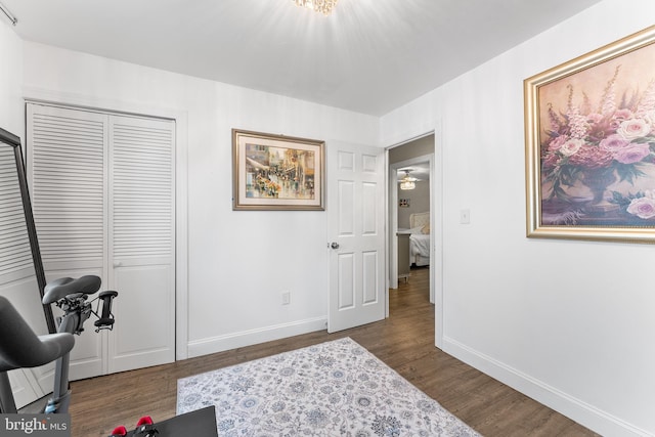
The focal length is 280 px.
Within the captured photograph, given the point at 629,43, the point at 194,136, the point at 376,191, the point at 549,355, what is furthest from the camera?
the point at 376,191

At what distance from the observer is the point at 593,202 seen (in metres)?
1.69

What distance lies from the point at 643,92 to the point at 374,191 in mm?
2216

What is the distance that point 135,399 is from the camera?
1.95 metres

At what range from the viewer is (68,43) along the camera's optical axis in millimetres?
2049

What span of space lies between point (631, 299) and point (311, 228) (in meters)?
2.43

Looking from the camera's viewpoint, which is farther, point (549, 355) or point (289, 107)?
point (289, 107)

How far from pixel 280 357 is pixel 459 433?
4.76 ft

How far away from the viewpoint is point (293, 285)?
118 inches

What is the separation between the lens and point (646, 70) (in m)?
1.49

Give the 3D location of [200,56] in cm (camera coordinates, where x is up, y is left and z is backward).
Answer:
(127, 100, -222)

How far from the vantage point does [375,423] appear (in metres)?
1.72

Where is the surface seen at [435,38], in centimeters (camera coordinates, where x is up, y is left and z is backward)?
(127, -76, -198)

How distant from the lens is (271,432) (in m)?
1.65

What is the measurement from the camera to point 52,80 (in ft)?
6.84

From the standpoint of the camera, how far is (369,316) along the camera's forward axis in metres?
3.31

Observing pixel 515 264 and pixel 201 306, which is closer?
pixel 515 264

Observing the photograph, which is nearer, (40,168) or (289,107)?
(40,168)

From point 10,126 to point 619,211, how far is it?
3839mm

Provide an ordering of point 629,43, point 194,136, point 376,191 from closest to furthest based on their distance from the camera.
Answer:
point 629,43 → point 194,136 → point 376,191

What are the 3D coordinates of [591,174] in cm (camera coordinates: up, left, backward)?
(27, -159, -170)

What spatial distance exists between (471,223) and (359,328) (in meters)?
1.67

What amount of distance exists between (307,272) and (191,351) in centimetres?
128
